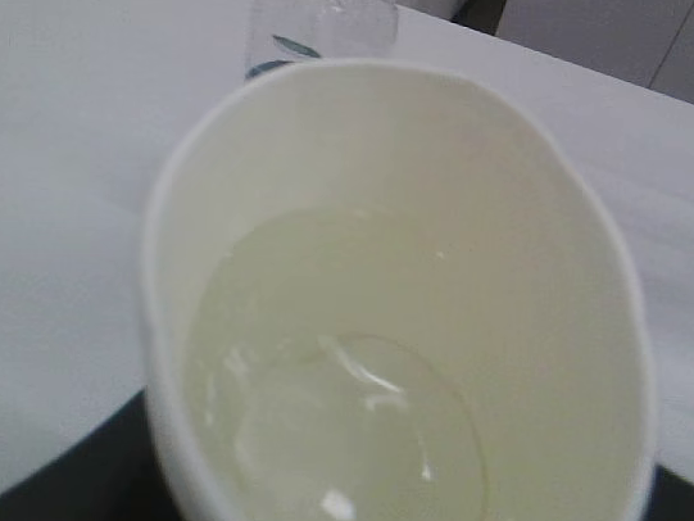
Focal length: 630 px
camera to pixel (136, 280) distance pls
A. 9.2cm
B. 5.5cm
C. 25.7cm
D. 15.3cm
C
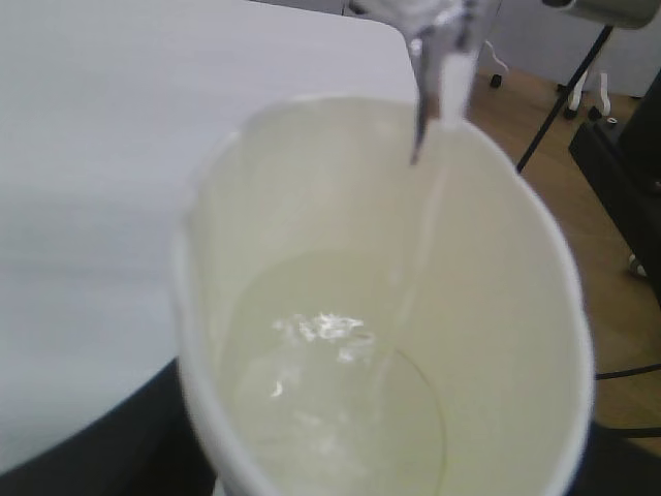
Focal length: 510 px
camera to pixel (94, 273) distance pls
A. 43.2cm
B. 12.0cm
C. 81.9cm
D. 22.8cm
D
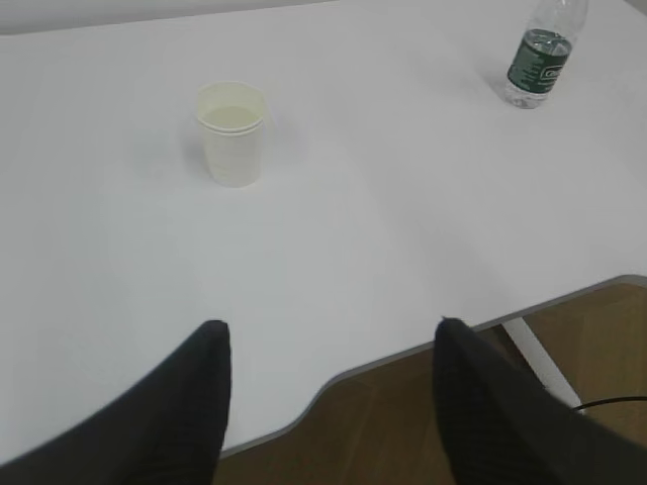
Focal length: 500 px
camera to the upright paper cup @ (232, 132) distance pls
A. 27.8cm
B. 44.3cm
B
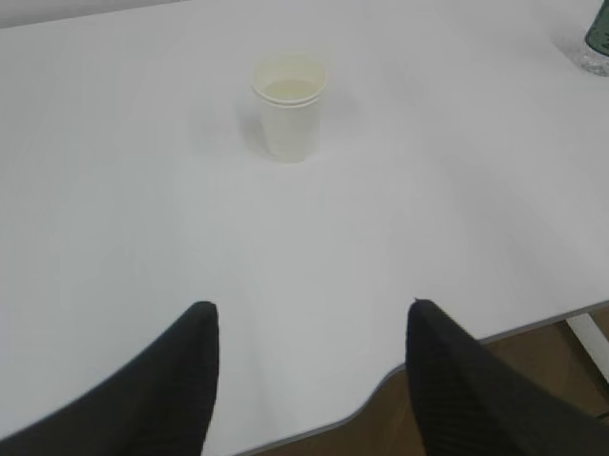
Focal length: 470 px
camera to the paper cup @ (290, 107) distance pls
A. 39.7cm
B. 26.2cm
A
